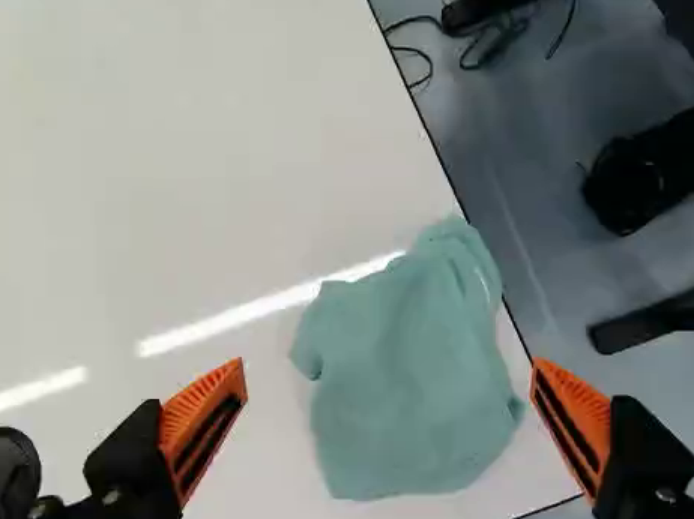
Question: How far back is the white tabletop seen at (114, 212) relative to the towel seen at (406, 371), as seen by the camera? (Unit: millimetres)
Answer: 151 millimetres

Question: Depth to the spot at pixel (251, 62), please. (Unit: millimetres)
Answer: 390 millimetres

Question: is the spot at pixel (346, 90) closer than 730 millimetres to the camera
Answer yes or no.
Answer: yes

